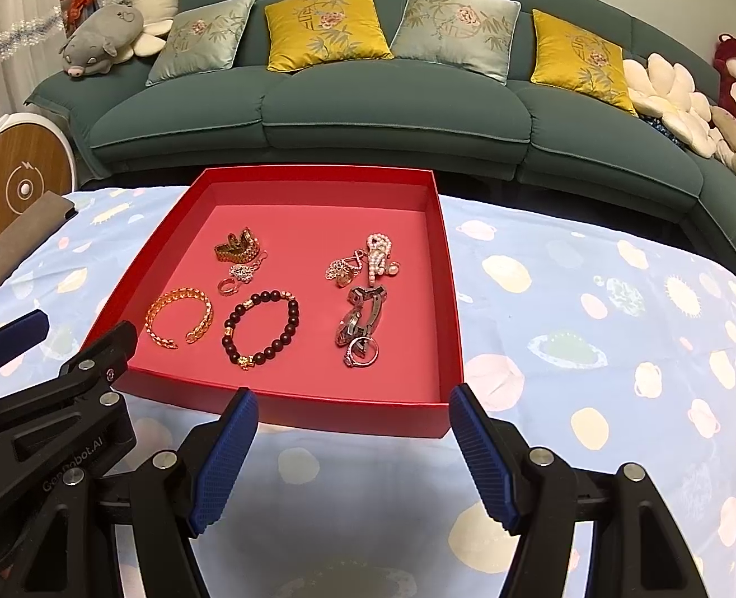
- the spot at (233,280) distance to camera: 0.28 m
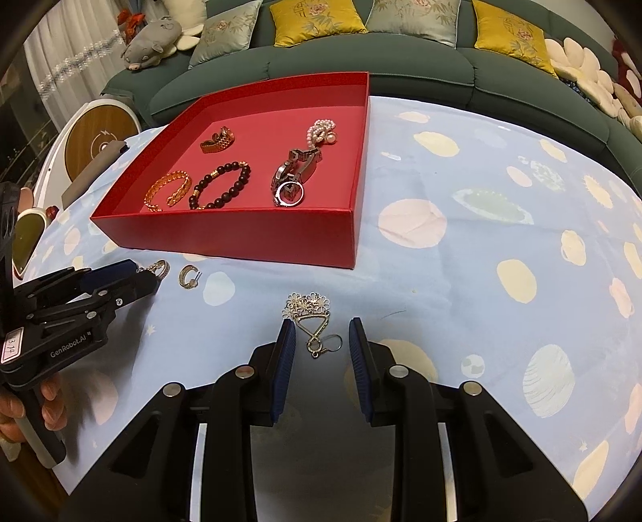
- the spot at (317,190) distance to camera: 0.19 m
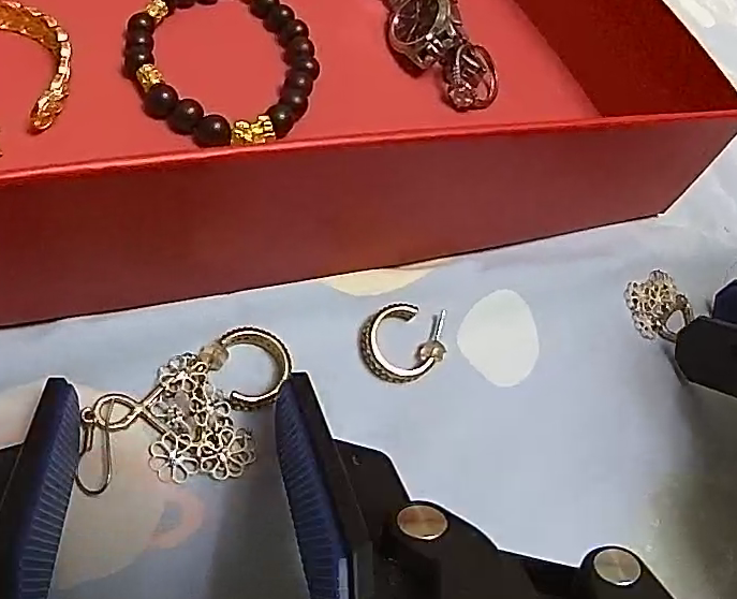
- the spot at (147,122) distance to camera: 0.16 m
